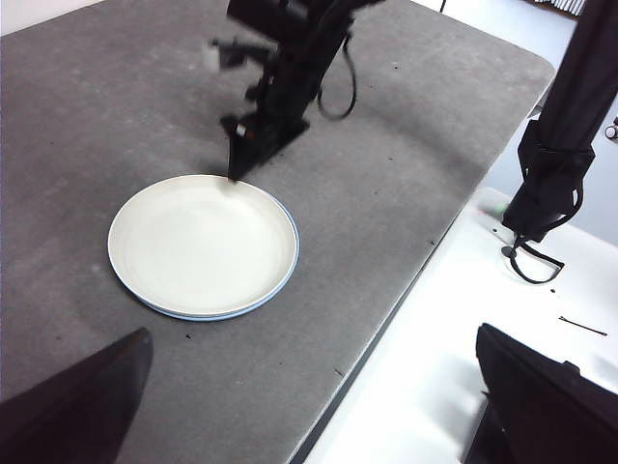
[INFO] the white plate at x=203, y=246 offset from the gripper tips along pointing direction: 379 millimeters.
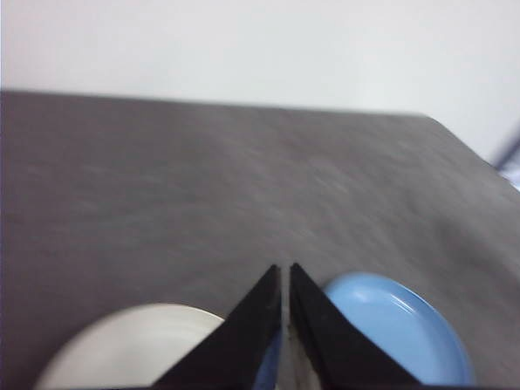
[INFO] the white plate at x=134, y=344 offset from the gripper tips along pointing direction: 205 millimeters.
